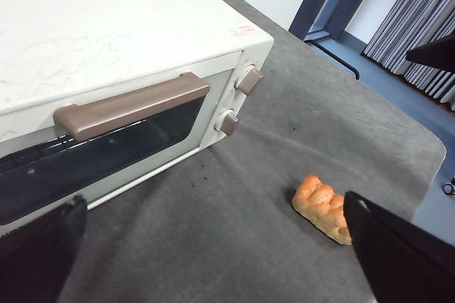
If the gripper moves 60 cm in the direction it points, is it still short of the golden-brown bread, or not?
no
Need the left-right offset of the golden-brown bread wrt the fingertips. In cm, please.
right by 14.3 cm
